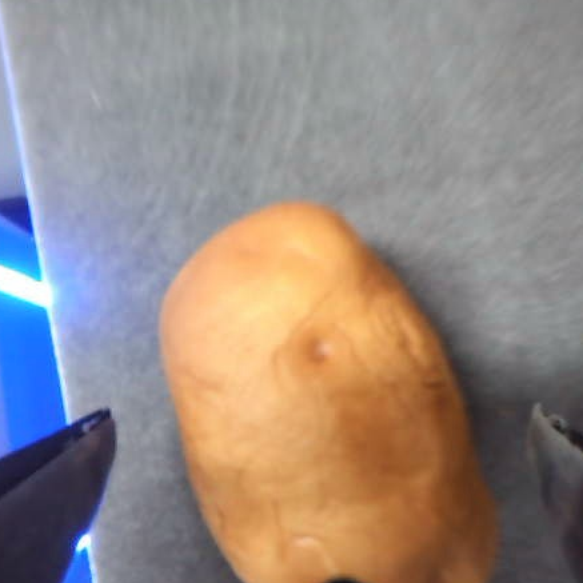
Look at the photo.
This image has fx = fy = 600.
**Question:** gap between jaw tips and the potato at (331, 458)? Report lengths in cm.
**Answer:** About 3 cm

